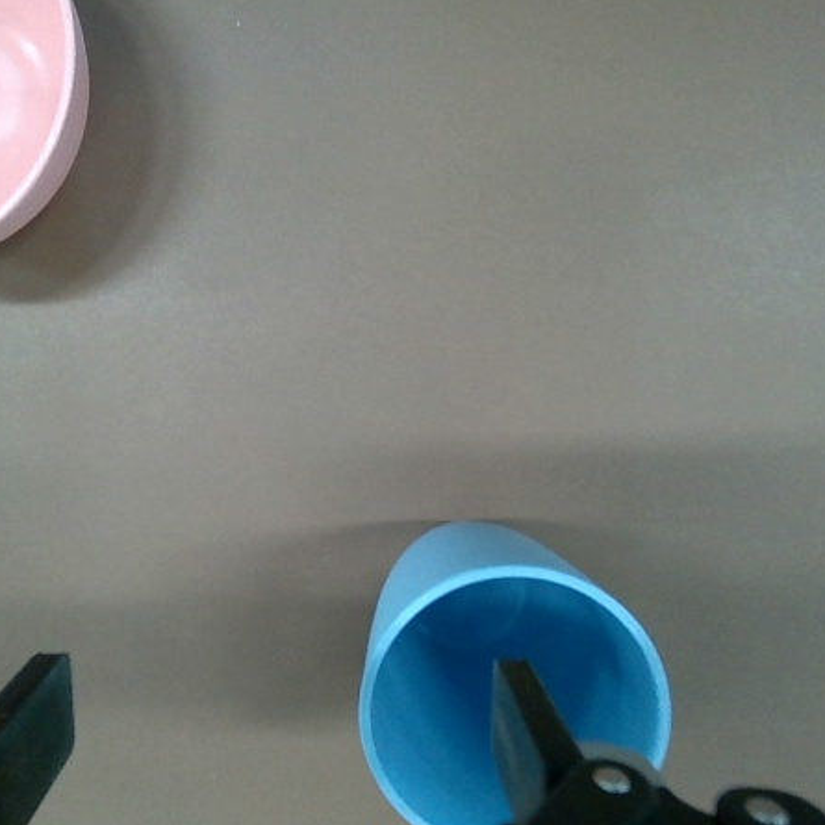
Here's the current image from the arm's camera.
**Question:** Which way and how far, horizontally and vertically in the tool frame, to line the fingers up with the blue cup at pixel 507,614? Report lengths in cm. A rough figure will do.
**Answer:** 8 cm to the right, 3 cm down

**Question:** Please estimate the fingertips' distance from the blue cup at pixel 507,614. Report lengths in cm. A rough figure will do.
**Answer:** 14 cm

